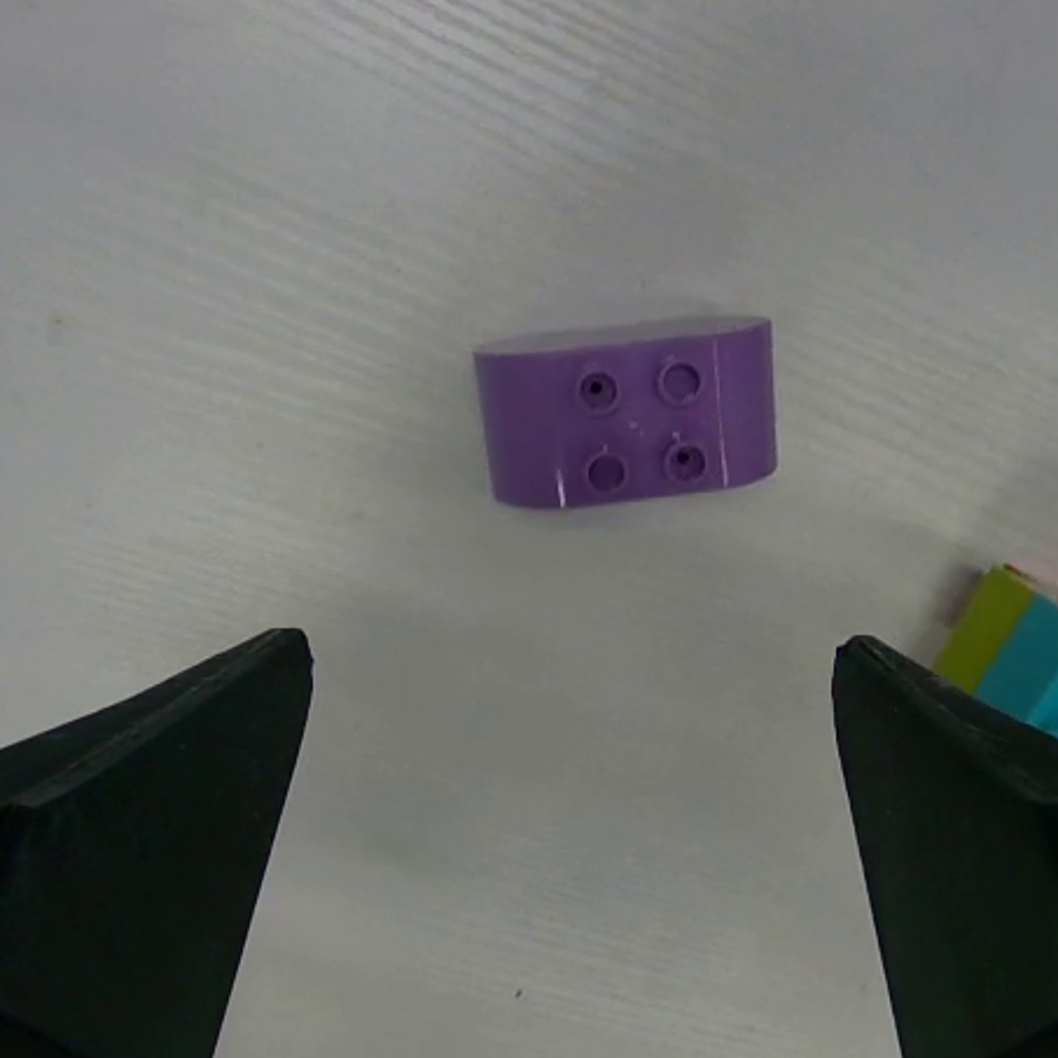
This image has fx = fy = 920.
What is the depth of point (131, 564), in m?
0.216
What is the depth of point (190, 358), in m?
0.203
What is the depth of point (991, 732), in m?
0.100
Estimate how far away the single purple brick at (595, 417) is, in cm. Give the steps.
True span ~ 5.9 cm
Endpoints: (484, 429), (774, 398)
Apparent span = sqrt((774 - 484)**2 + (429 - 398)**2) = 292 px
Depth = focal length * true span / apparent span = 920 * 5.9 / 292 = 18.6 cm
